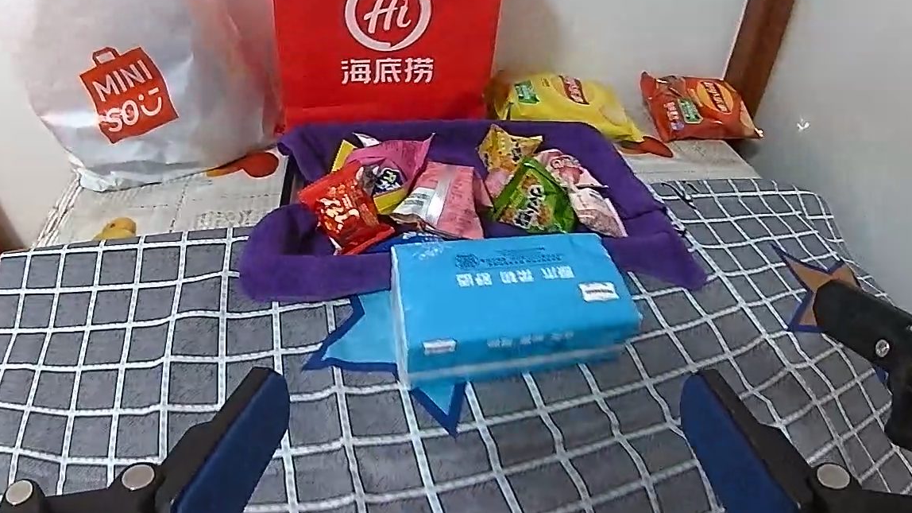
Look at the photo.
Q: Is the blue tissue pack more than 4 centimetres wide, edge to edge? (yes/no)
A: yes
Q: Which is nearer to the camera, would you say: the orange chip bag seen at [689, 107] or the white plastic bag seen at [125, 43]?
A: the white plastic bag
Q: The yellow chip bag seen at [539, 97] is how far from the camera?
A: roughly 56.9 centimetres
